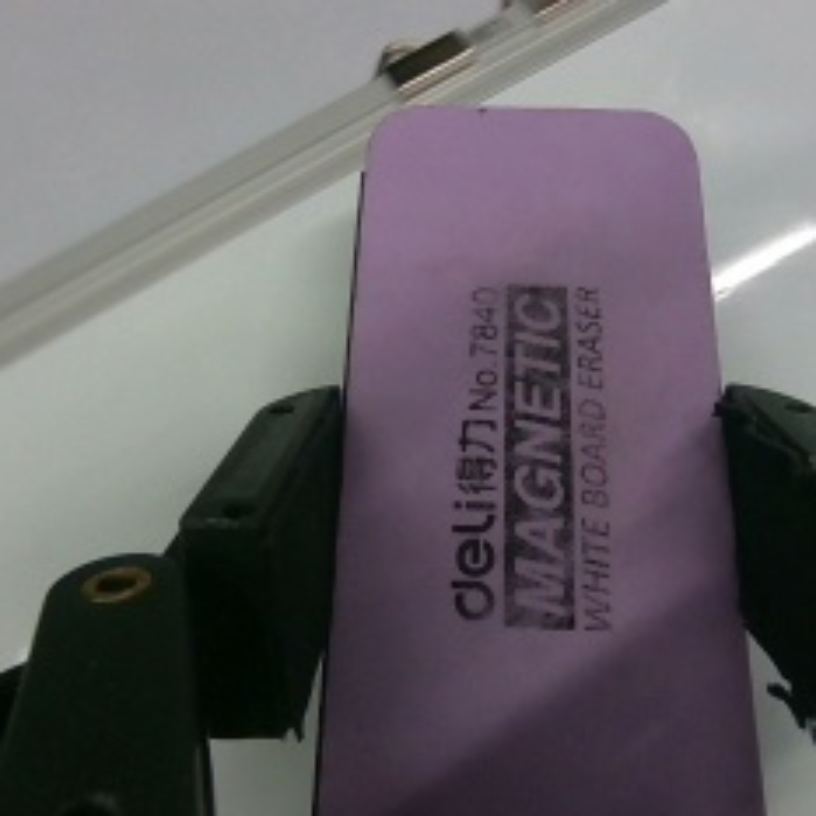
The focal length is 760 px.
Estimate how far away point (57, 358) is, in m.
0.149
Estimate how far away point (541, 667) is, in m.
0.081
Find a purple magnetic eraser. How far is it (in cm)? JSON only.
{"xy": [537, 705], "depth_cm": 7.9}
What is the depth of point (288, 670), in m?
0.074
